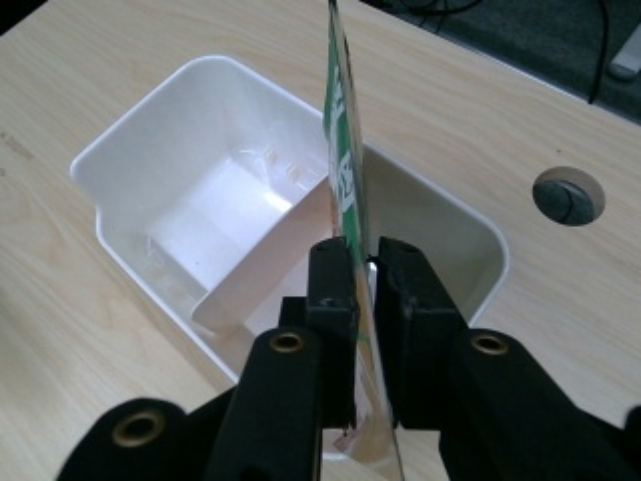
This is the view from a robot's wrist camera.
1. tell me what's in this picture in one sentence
a black gripper is holding a thin, flat packet with green and white on it, edge-on above a white divided bin on a wooden-looking desk.
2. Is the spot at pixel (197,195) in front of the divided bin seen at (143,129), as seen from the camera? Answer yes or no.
no
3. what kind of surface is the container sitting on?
a light wood-grain tabletop
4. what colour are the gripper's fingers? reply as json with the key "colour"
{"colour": "black"}
